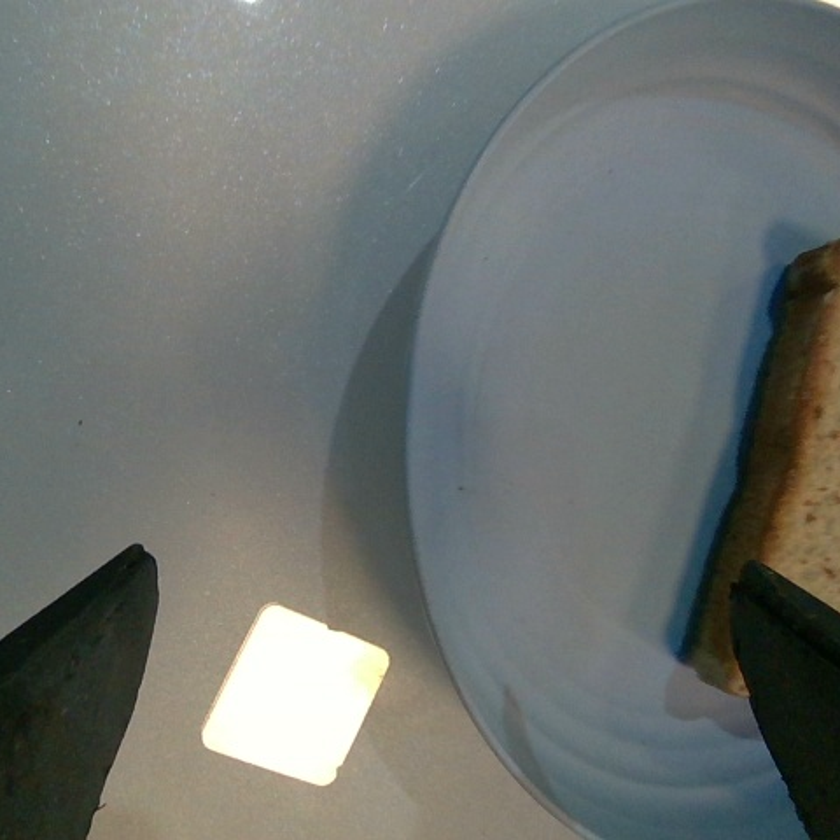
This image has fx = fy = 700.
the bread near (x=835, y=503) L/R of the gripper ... right
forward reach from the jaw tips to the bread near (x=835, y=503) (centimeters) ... 6
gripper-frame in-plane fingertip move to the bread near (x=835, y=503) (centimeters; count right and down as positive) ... [10, 3]
